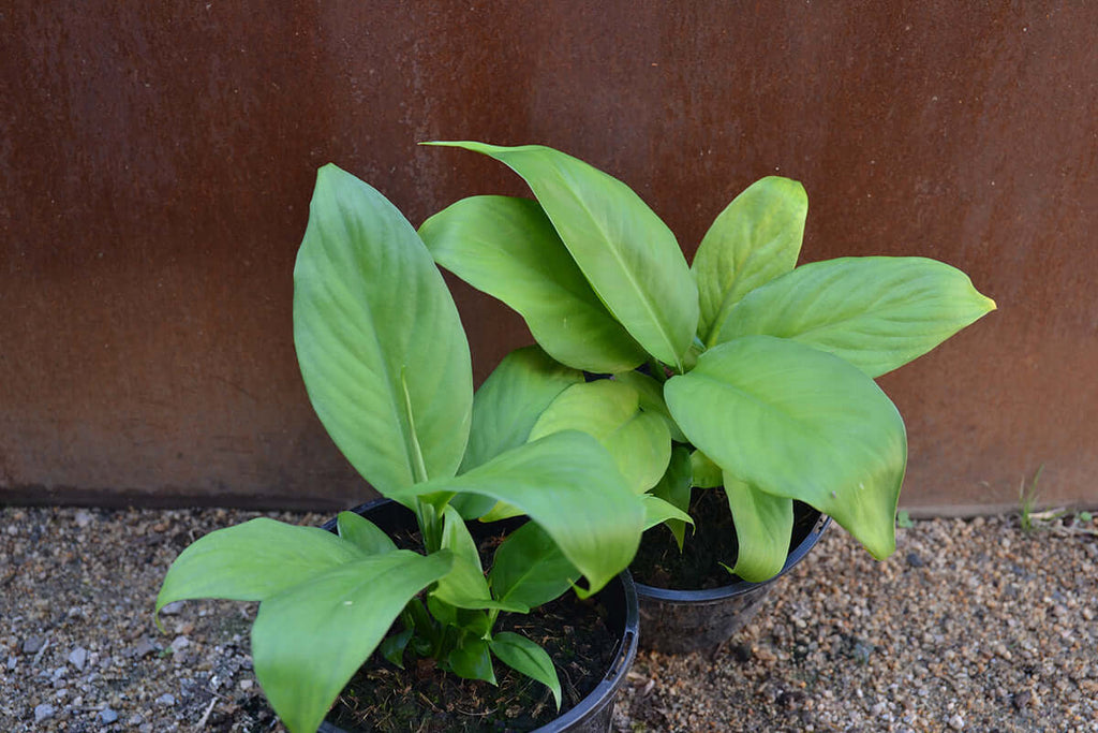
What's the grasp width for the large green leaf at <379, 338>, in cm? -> 9.1
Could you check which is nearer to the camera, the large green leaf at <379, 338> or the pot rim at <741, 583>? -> large green leaf
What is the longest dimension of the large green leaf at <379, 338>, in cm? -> 18.2
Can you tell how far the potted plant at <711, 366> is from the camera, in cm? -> 75.7
